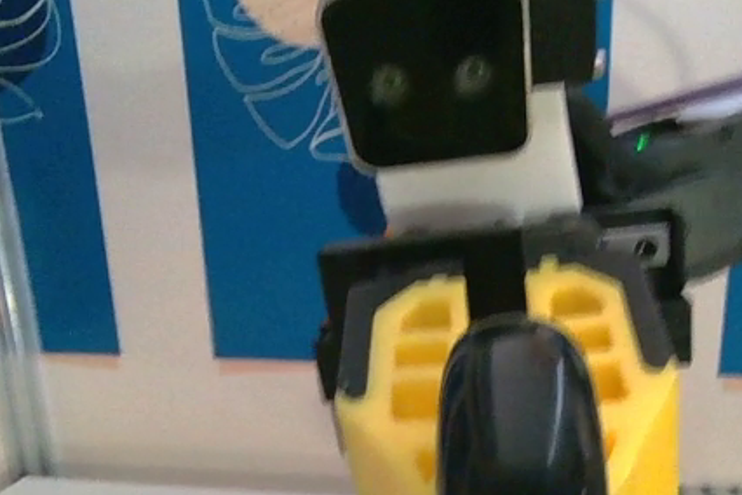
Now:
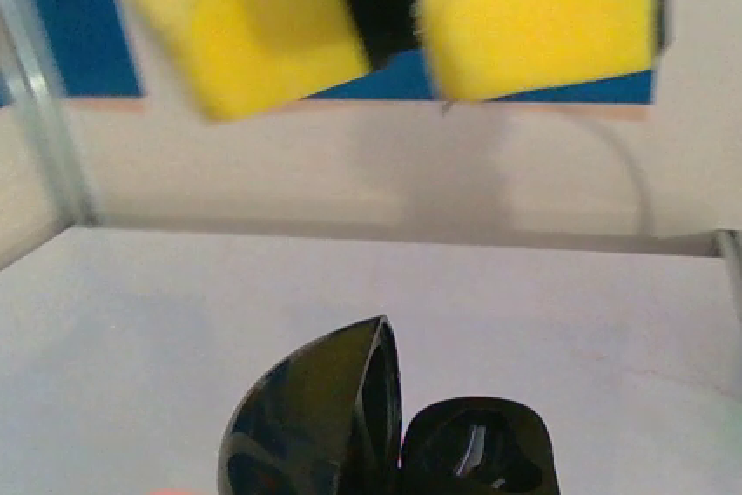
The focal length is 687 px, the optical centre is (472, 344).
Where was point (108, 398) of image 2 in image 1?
out of view
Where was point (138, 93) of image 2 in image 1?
[112, 351]
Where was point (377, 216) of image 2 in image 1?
[337, 470]
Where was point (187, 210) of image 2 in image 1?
[147, 459]
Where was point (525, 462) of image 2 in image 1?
on the gripper
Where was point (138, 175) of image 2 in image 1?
[102, 425]
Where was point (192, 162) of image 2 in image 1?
[159, 415]
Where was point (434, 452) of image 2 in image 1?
on the gripper
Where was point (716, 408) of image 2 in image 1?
out of view
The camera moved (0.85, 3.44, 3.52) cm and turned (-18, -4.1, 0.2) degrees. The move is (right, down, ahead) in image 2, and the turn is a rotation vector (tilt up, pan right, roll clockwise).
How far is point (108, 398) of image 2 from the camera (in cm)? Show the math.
Same point in image 1: out of view, so can't triangulate
Depth by eye: about 49.8 cm
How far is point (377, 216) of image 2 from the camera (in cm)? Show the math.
Same point in image 1: (337, 470)
Lens distortion: small
Corrected for the turn = (337, 470) rotated by (18, 4.1, -0.2) degrees = (389, 252)
Parallax in y = 252 - 216 = 36 px
Pixels from centre = 252 - 344 = -92 px
Depth = (focal length * move down - pixels from centre * move ahead) / parallax = (687 * 3.44 - (-92) * 3.52) / 36 = (2363.28 - (-323.84)) / 36 = 2687.12 / 36 = 74.6 cm
